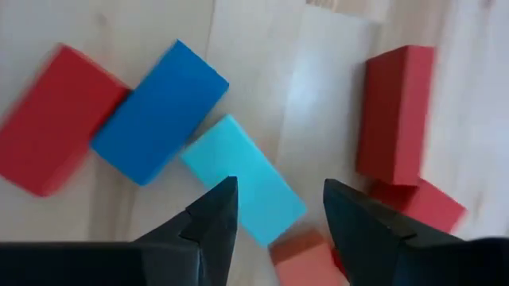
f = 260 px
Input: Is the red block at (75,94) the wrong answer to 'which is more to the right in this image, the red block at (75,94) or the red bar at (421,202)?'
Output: Yes
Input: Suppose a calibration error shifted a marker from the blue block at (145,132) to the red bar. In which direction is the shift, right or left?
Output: Right
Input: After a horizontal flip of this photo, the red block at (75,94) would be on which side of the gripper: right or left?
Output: Right
